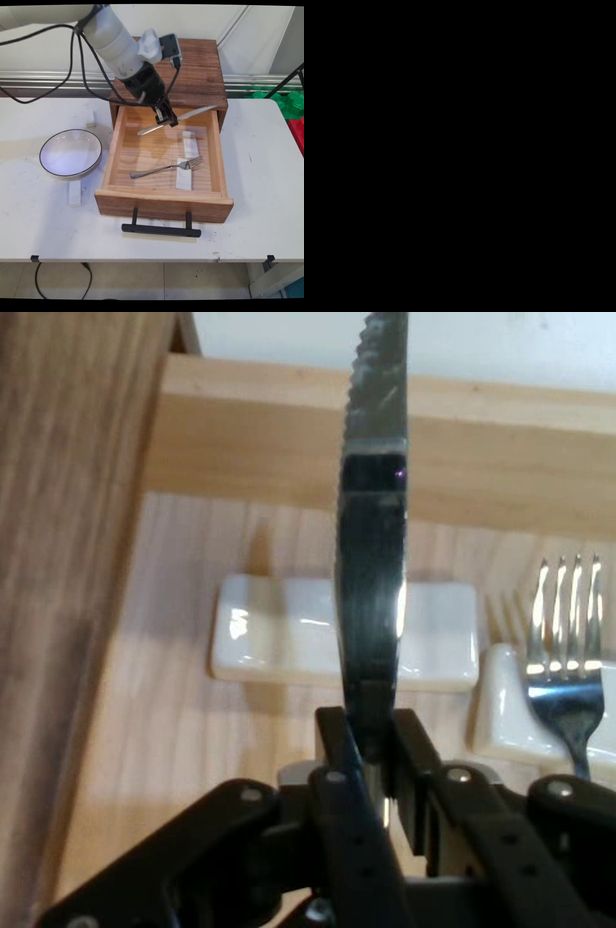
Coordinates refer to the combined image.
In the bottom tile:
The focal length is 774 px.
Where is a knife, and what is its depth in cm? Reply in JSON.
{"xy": [371, 555], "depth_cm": 14.5}
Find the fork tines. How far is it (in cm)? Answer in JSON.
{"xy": [567, 632], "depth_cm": 29.8}
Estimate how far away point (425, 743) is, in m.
0.16
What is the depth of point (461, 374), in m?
0.38
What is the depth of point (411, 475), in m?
0.30
